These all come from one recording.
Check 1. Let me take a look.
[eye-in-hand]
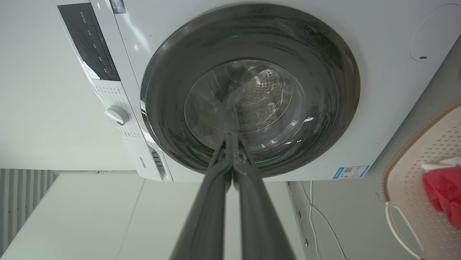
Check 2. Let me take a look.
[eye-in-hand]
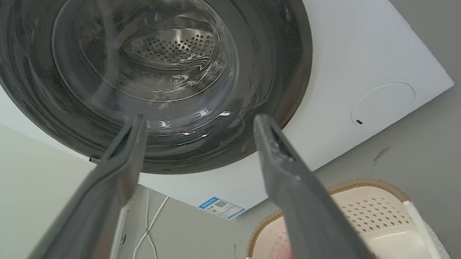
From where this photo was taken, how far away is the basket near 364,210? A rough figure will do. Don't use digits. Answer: twenty inches
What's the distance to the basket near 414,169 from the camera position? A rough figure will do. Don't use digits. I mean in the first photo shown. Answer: sixteen inches
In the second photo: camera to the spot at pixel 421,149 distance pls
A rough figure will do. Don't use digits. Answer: twenty-two inches
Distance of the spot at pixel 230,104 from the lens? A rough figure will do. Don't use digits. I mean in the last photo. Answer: nineteen inches
